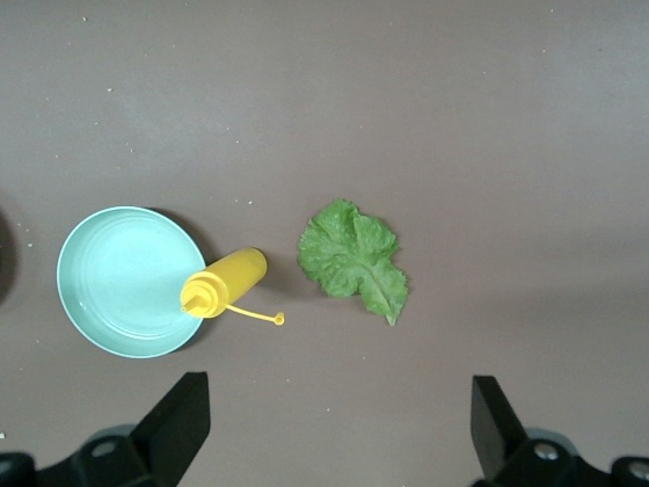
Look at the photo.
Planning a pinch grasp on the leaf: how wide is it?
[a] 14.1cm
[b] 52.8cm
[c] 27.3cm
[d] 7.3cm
a
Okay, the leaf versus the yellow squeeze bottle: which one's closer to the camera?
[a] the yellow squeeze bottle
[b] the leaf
a
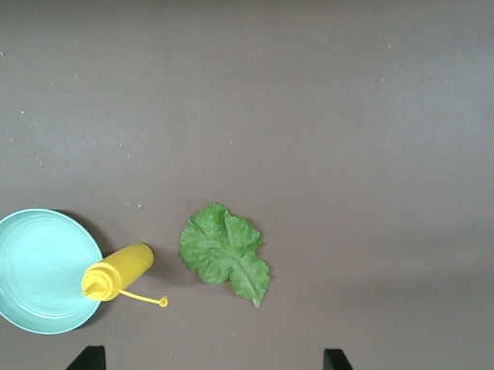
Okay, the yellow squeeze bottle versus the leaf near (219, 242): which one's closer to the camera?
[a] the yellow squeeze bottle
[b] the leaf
a
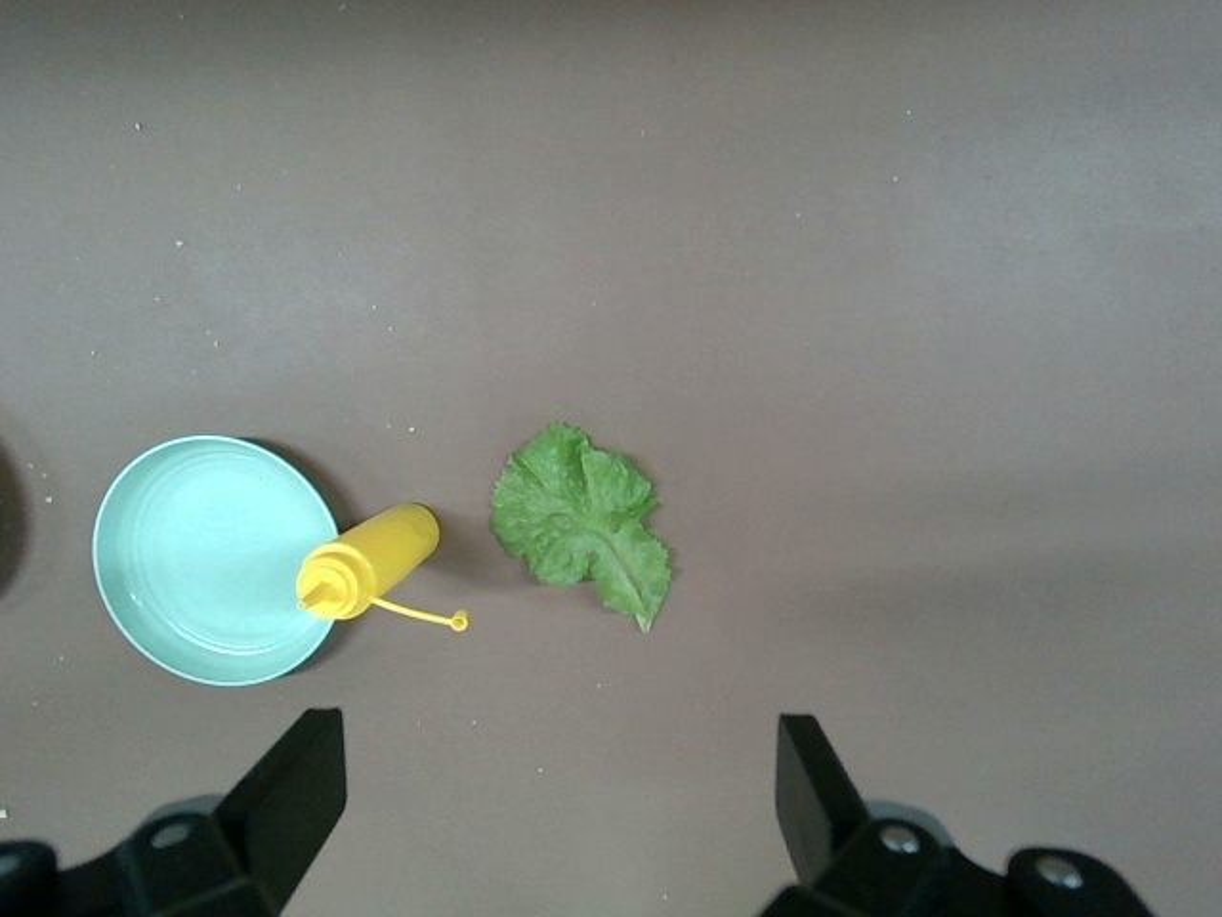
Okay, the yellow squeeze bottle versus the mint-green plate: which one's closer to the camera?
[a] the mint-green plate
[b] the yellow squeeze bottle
b
